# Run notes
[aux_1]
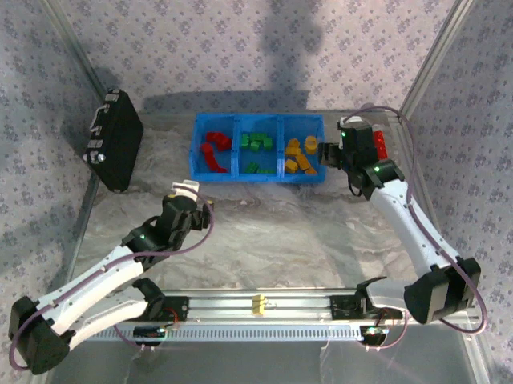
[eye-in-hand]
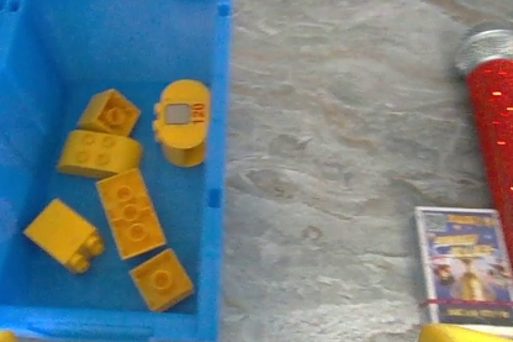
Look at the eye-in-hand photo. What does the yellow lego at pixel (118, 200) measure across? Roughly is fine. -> The physical width of the yellow lego at pixel (118, 200) comes out to 3 cm.
